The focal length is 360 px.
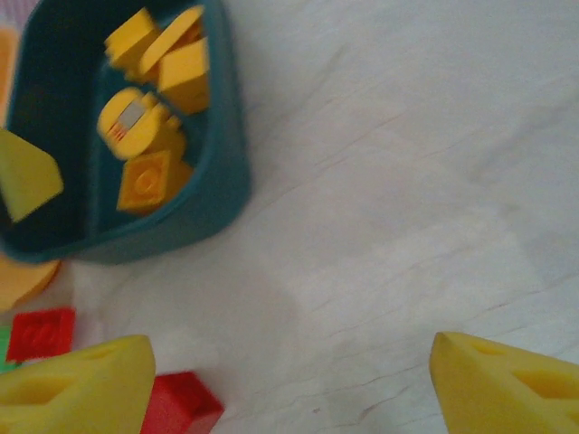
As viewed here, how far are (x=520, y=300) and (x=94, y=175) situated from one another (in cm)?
29.7

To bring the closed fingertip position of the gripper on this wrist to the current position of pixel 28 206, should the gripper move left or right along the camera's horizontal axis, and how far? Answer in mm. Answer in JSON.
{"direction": "left", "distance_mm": 93}

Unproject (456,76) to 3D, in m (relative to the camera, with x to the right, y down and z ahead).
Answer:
(0.100, -0.083, 0.207)

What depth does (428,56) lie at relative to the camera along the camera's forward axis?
21.8 centimetres

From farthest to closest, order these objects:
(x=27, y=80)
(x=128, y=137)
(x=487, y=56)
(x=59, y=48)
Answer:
(x=59, y=48)
(x=27, y=80)
(x=128, y=137)
(x=487, y=56)

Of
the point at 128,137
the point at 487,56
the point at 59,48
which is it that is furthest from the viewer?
the point at 59,48

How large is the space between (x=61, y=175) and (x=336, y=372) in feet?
0.780

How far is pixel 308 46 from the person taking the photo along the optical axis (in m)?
0.255

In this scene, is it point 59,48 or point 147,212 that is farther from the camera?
point 59,48

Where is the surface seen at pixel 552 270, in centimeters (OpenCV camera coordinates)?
(12.2, 2.4, 16.0)

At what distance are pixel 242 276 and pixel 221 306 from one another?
2.2 cm

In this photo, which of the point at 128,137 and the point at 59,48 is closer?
the point at 128,137

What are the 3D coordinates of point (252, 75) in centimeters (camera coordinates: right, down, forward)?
(-2.4, -10.7, 26.5)

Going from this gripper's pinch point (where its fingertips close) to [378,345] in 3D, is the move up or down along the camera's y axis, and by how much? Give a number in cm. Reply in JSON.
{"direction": "down", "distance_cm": 2.9}

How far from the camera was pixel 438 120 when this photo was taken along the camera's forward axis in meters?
0.202

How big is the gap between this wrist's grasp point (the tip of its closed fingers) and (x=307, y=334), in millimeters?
103

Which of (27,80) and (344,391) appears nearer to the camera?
(344,391)

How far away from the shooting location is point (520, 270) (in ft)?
0.541

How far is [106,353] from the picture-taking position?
78 mm

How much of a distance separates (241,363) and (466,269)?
0.130m

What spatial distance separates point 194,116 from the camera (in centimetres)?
27.1

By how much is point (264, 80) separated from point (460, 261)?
18.0cm

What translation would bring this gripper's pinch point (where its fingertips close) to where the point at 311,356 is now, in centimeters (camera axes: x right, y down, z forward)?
(1.2, 3.8, 9.4)

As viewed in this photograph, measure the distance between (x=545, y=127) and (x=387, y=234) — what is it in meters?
0.097

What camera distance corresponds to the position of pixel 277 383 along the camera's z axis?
189 mm

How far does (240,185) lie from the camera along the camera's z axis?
21.0cm

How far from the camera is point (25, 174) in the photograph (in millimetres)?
128
